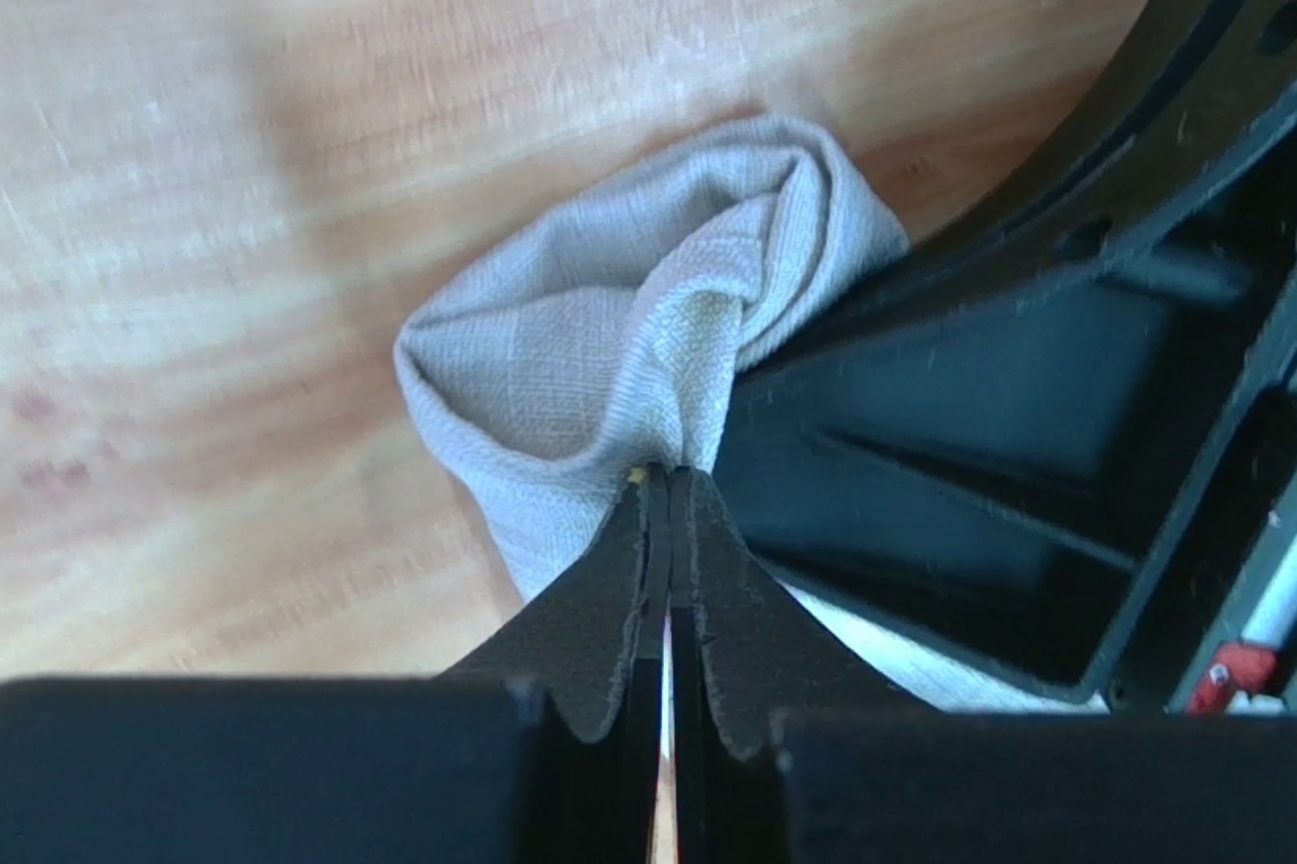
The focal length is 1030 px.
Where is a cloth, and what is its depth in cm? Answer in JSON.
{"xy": [580, 343], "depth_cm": 14.7}
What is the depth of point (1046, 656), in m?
0.146
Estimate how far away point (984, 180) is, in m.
0.179
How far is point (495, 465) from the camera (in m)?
0.146
